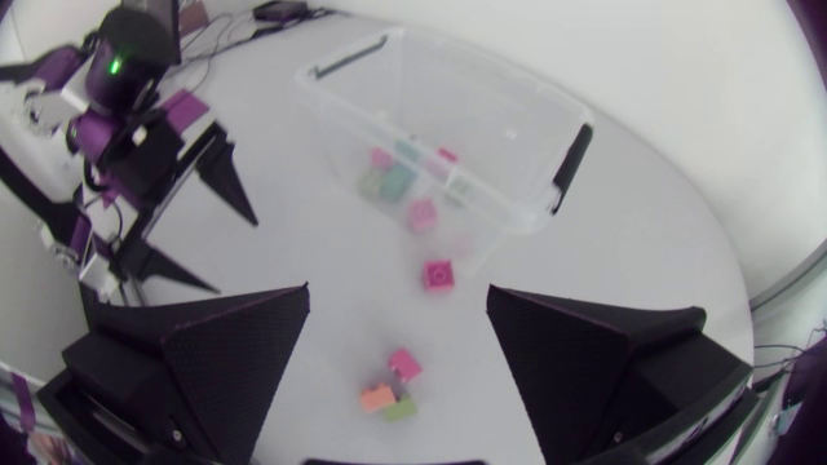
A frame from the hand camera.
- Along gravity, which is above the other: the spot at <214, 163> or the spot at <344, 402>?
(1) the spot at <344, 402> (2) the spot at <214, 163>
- (2) the spot at <214, 163>
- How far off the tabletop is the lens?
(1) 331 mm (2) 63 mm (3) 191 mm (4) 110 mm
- (1) 331 mm
